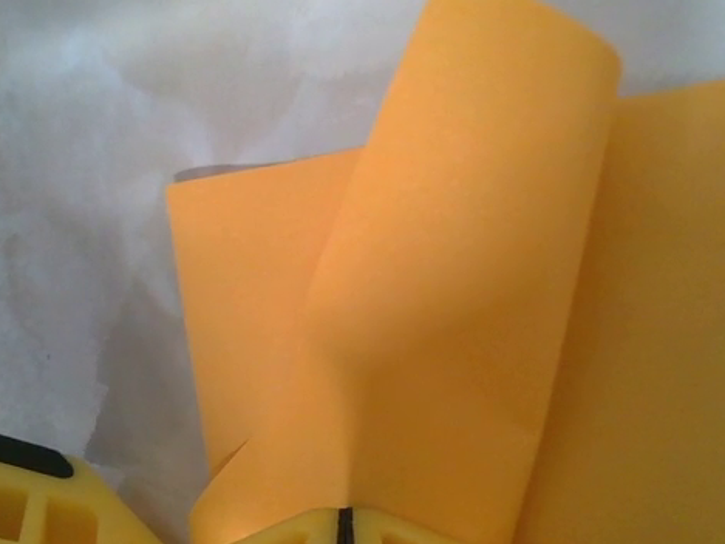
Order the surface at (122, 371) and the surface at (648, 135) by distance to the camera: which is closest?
surface at (648, 135)

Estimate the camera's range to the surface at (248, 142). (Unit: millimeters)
95

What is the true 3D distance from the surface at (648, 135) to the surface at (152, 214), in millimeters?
81

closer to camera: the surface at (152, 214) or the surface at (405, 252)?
surface at (405, 252)

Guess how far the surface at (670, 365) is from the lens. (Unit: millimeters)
67

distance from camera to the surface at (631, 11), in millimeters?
66

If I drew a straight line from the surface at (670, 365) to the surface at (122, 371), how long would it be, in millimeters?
98

